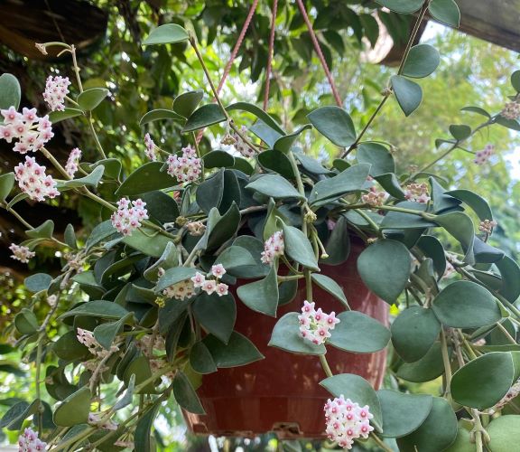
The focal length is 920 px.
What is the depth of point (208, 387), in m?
0.836
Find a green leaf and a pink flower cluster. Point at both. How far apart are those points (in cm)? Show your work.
Green leaf: at (97, 310), depth ~ 73.2 cm
Pink flower cluster: at (347, 421), depth ~ 60.8 cm
Gap across the image ~ 19.7 cm
Depth gap = 73.2 - 60.8 = 12.4 cm
Total distance = sqrt(gap across the image**2 + depth gap**2) = sqrt(19.7**2 + 12.4**2) = 23.3 cm
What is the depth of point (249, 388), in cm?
81.3
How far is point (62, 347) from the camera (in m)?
0.846
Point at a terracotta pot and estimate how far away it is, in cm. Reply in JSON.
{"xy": [285, 371], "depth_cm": 80.5}
